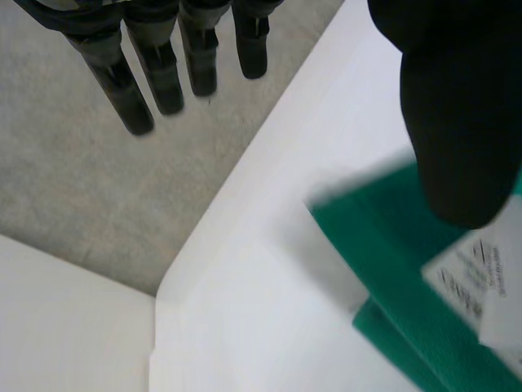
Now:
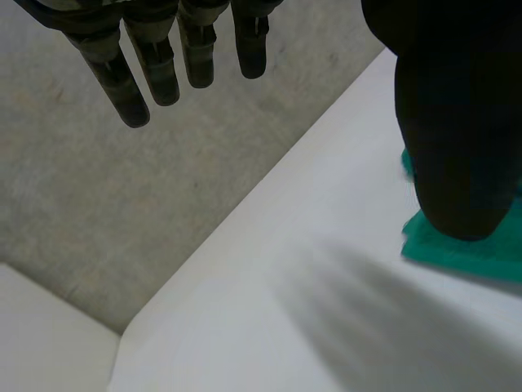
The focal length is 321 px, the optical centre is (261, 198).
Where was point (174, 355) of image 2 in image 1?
[234, 303]
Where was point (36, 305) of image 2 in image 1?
[45, 274]
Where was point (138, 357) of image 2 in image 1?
[182, 315]
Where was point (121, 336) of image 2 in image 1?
[156, 297]
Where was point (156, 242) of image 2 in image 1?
[174, 181]
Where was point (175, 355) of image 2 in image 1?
[235, 303]
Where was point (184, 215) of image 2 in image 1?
[202, 142]
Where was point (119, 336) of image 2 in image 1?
[153, 296]
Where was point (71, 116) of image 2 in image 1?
[29, 25]
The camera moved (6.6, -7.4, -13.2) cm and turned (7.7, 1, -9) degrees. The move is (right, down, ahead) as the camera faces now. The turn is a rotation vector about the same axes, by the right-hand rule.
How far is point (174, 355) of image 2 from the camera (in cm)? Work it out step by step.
Same point in image 1: (234, 303)
Lens distortion: small
Corrected for the turn = (234, 303) rotated by (-7.7, -1, 9) degrees = (206, 347)
Shift in x = 206 - 174 = 32 px
Pixels from centre = 206 - 261 = -55 px
Depth = (focal length × move right - pixels from centre × move ahead) / shift = (321 × 6.6 - (-55) × (-13.2)) / 32 = (2118.6 - 726) / 32 = 1392.6 / 32 = 43.5 cm
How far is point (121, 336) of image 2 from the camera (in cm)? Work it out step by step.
Same point in image 1: (156, 297)
Lens distortion: small
Corrected for the turn = (156, 297) rotated by (-7.7, -1, 9) degrees = (126, 328)
Shift in y = 328 - 336 = -8 px, too small to triangulate
Depth ≈ 69.0 cm
